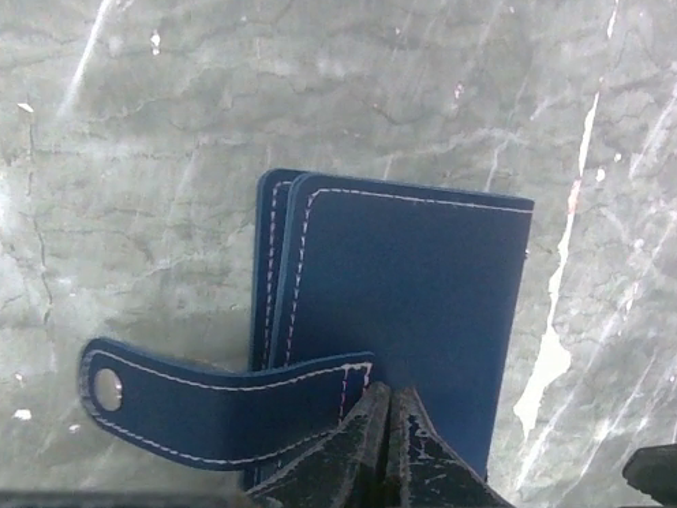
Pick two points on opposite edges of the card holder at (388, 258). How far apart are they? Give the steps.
True span ≈ 6.9 cm
Edges: (286, 457), (319, 174)
Span in pixels = √((319 − 286)² + (457 − 174)²) = 285 px
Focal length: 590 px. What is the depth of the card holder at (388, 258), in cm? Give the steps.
Depth = focal length × true span ÷ span in pixels = 590 × 6.9 ÷ 285 = 14.3 cm
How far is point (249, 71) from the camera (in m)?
0.137
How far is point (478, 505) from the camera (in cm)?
7.6
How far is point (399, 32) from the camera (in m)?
0.150
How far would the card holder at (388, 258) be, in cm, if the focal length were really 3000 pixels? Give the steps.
Depth = focal length × true span ÷ span in pixels = 3000 × 6.9 ÷ 285 = 72.6 cm
